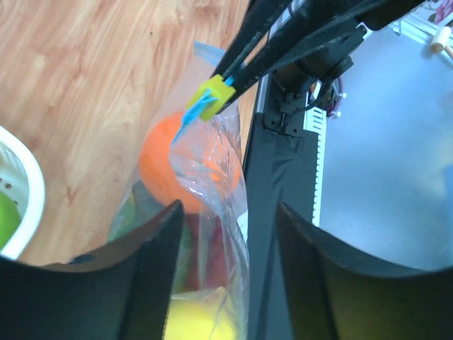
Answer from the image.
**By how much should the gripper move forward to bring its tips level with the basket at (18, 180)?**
Roughly 107 mm ahead of the tips.

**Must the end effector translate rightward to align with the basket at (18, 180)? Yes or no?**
No.

